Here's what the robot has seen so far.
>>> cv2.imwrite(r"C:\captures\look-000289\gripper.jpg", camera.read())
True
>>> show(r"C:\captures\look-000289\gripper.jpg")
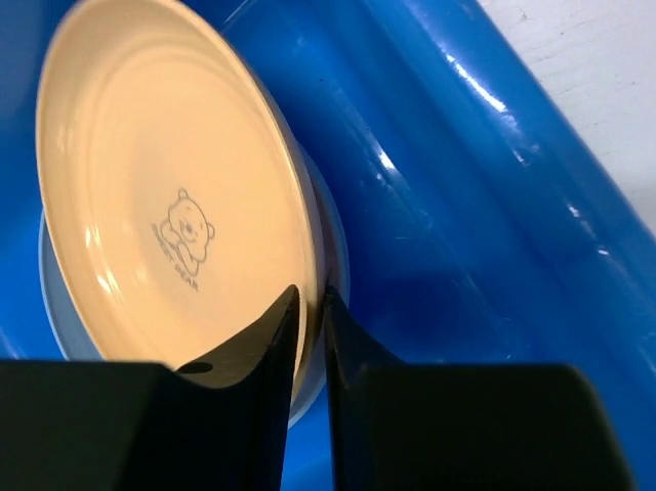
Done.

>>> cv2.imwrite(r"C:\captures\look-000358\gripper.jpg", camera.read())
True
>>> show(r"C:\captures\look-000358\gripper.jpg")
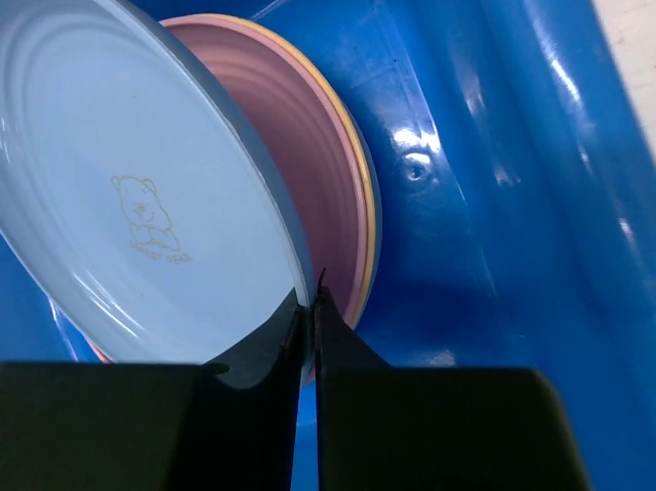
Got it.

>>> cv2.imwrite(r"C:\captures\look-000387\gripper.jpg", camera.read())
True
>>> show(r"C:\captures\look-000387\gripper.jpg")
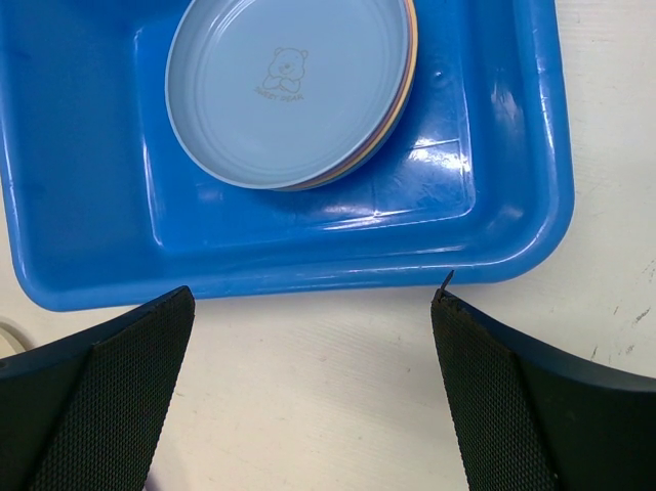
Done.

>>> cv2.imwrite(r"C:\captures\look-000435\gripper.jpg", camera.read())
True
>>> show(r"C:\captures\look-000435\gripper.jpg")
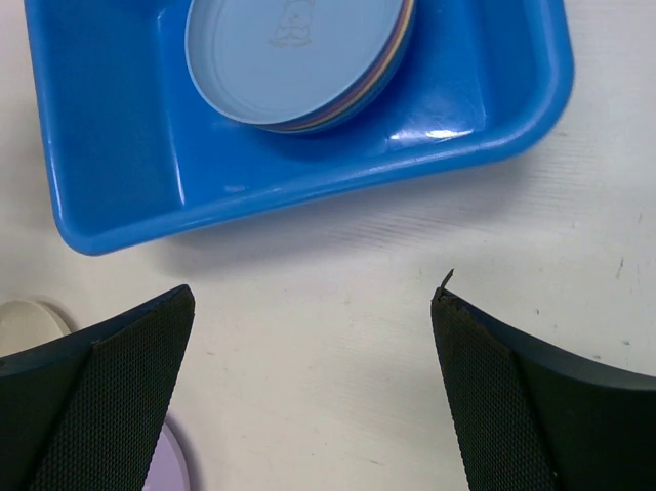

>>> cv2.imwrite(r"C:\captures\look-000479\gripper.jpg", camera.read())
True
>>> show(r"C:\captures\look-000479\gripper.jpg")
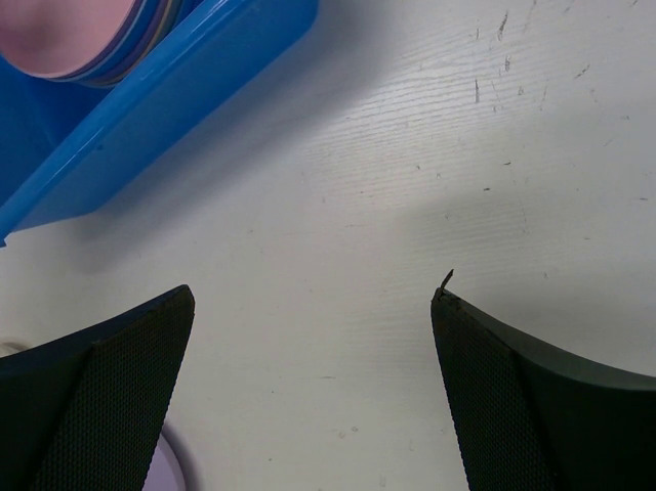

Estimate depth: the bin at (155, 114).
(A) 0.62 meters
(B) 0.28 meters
B
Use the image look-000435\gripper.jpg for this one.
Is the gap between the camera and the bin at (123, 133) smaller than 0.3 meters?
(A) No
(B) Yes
A
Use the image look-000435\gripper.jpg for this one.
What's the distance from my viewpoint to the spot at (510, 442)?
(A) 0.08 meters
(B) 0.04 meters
A
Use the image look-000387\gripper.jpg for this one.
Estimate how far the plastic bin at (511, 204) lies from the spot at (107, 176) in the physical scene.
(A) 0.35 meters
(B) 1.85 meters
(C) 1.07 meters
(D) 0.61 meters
A
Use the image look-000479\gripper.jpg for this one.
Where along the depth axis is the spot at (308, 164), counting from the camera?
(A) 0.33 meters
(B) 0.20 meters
A
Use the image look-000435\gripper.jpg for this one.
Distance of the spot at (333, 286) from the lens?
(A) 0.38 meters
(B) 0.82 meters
A
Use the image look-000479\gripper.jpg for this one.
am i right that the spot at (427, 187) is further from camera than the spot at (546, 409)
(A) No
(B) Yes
B
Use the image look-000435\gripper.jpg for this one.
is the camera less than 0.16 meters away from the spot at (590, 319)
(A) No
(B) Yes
A
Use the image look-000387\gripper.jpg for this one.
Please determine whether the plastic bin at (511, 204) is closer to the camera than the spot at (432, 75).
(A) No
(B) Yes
B
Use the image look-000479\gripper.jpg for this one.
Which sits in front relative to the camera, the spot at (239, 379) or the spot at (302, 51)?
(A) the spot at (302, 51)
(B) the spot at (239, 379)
A
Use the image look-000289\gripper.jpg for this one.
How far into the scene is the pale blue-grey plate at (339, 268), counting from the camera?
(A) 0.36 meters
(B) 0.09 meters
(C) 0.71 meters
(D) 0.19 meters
D
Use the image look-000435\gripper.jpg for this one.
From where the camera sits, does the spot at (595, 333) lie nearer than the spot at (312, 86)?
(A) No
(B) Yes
B
